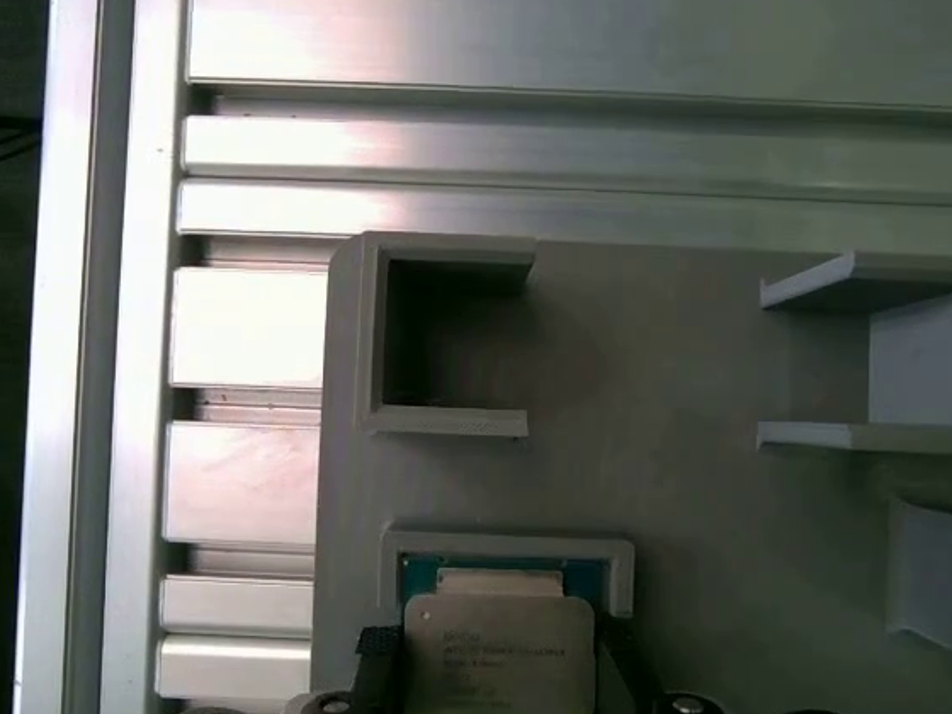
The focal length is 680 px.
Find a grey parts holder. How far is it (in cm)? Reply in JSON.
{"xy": [932, 308], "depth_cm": 14.4}
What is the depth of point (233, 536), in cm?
17.4
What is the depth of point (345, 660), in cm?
16.3
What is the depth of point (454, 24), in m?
0.176
